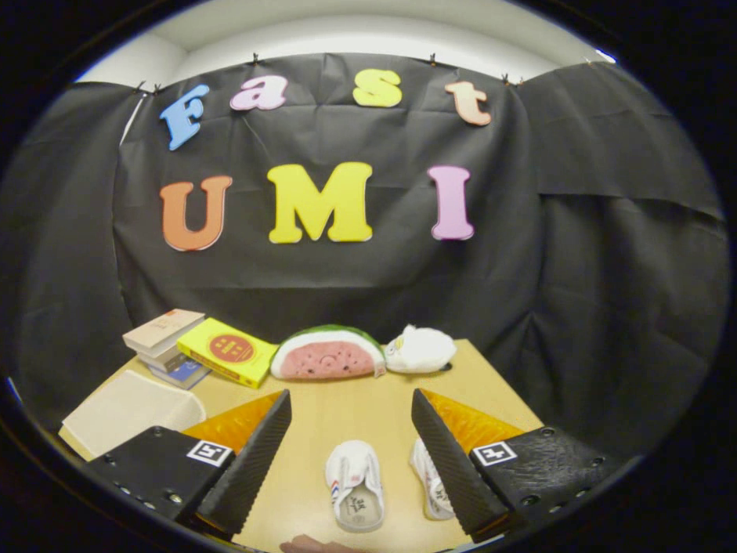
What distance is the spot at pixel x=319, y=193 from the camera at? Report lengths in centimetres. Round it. 81
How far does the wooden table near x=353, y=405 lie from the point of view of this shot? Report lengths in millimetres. 504
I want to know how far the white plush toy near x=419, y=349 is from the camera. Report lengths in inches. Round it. 24
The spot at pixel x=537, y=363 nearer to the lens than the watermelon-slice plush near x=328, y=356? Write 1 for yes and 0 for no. 0
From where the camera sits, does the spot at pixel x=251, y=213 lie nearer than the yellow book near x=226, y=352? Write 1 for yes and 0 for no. 0
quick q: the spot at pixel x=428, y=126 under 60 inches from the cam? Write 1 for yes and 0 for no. 1
